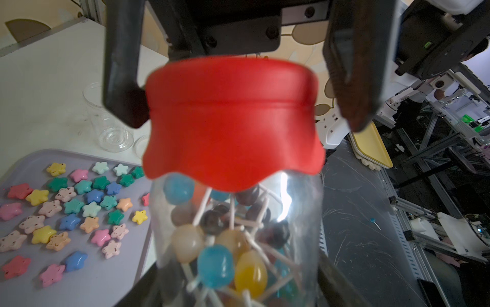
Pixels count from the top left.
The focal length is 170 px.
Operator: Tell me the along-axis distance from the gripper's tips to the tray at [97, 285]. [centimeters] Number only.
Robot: 7.7
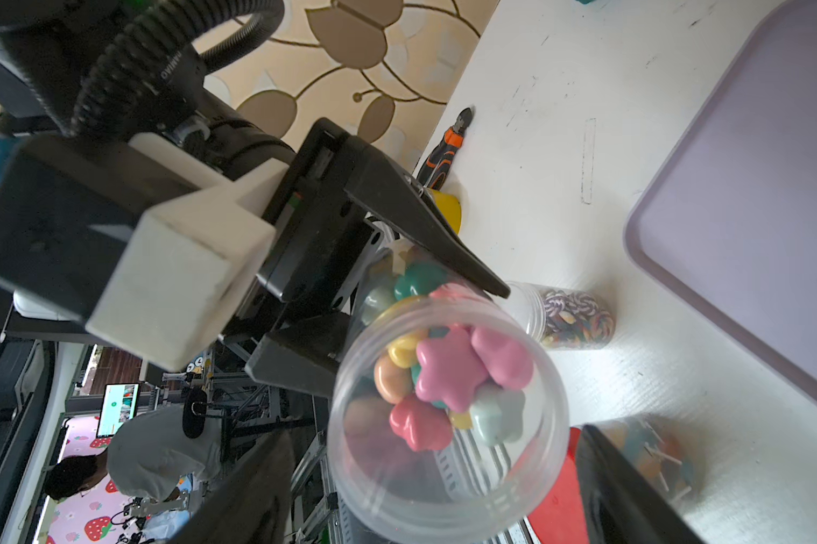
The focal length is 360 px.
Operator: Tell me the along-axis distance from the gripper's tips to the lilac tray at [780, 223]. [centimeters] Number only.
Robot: 17.2
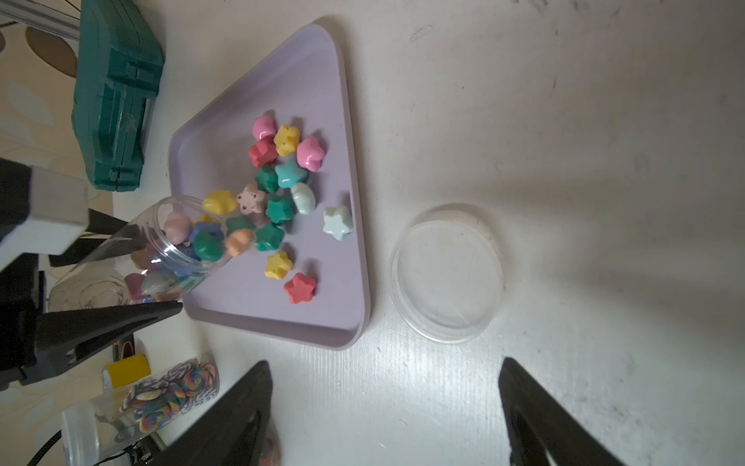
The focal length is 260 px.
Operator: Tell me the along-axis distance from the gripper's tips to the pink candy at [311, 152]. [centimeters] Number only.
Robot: 13.3
